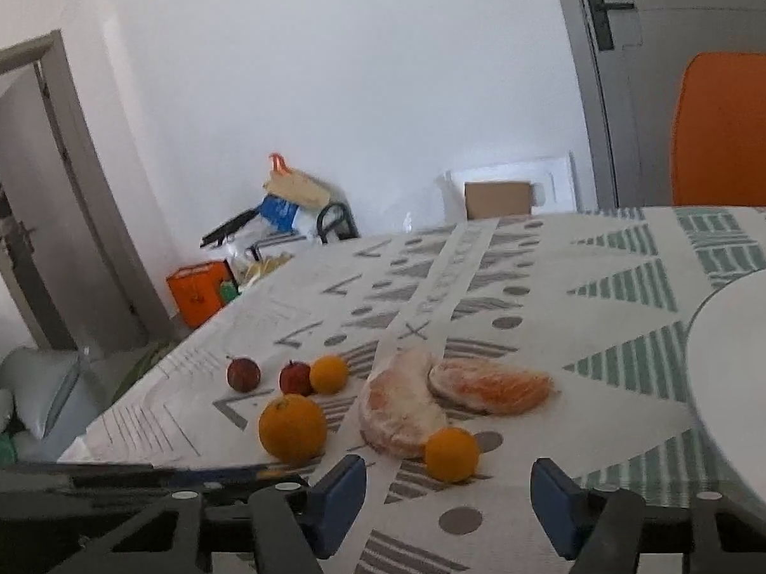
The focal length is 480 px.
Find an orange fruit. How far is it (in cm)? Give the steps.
Position in the image: (293, 424)
Opposite edges: (275, 399), (310, 458)
Size in pixels = sqrt((310 - 275)^2 + (458 - 399)^2) = 69 px
Real size ≈ 3.6 cm
Distance = focal length * real size / size in pixels = 480 * 3.6 / 69 = 25.0 cm
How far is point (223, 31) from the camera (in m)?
1.511
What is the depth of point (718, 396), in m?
0.169
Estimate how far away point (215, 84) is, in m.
1.677
